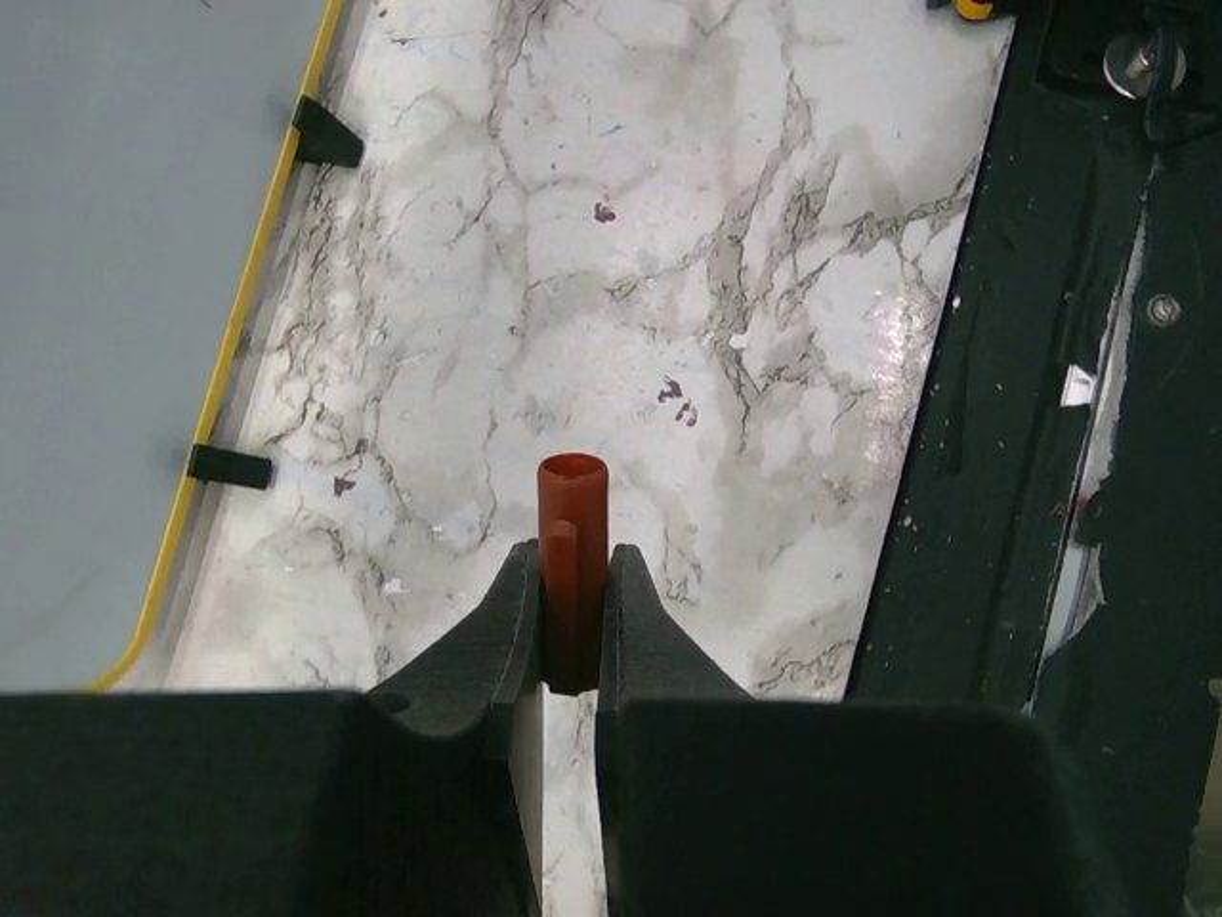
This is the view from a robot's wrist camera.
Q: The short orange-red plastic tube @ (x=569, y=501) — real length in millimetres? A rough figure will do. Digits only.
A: 40
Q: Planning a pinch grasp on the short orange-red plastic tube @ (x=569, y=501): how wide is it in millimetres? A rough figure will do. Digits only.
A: 10
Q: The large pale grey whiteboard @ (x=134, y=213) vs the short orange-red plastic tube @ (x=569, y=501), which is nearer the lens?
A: short orange-red plastic tube
